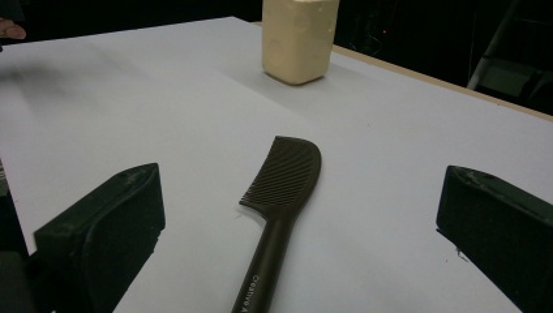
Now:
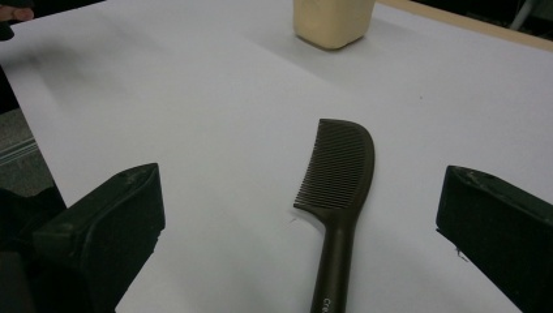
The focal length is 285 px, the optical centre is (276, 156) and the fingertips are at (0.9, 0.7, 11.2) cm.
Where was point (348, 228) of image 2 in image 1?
[287, 221]
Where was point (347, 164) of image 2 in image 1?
[294, 171]
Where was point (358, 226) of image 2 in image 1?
[298, 221]
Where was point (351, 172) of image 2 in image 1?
[297, 177]
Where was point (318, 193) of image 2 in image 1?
[264, 193]
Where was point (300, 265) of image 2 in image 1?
[238, 255]
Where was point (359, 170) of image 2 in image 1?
[304, 175]
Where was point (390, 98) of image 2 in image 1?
[341, 123]
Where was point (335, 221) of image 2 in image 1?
[275, 214]
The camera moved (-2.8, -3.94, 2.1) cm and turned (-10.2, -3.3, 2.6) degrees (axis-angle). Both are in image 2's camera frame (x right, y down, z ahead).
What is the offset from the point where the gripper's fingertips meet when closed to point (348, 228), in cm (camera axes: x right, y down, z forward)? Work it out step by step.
Match in image 1: (287, 221)
Lens distortion: small
With the camera's turn undone = (287, 221) rotated by (10.2, 3.3, -2.6) degrees = (305, 168)
Shift in y = 168 - 228 = -60 px
Pixels from centre = 168 - 156 = 12 px
Depth = (focal length · move down - pixels from centre · move ahead) / shift = (285 · (-3.94) - 12 · 2.1) / (-60) = (-1122.9 - 25.2) / (-60) = -1148.1 / (-60) = 19.1 cm
Right of the camera = (x - centre x) · depth / focal length = (348 - 276) · 19.1 / 285 = 4.8 cm
Down from the camera = (y - centre y) · depth / focal length = (228 - 156) · 19.1 / 285 = 4.8 cm
Offset = (right, down, depth) - fingertips = (4.8, 4.8, 19.1) - (0.9, 0.7, 11.2) = (3.9, 4.1, 7.9) cm
If I closed now, would that point be between the fingertips? no
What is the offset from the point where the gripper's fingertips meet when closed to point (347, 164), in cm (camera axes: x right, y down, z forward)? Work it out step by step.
Match in image 1: (294, 171)
Lens distortion: small
With the camera's turn undone = (294, 171) rotated by (10.2, 3.3, -2.6) degrees = (310, 119)
Shift in y = 119 - 164 = -45 px
Pixels from centre = 119 - 156 = -37 px
Depth = (focal length · move down - pixels from centre · move ahead) / shift = (285 · (-3.94) - (-37) · 2.1) / (-45) = (-1122.9 - (-77.7)) / (-45) = -1045.2 / (-45) = 23.2 cm
Right of the camera = (x - centre x) · depth / focal length = (347 - 276) · 23.2 / 285 = 5.8 cm
Down from the camera = (y - centre y) · depth / focal length = (164 - 156) · 23.2 / 285 = 0.7 cm
Offset = (right, down, depth) - fingertips = (5.8, 0.7, 23.2) - (0.9, 0.7, 11.2) = (4.9, 0.0, 12.0) cm
If I closed now, would that point be between the fingertips? no
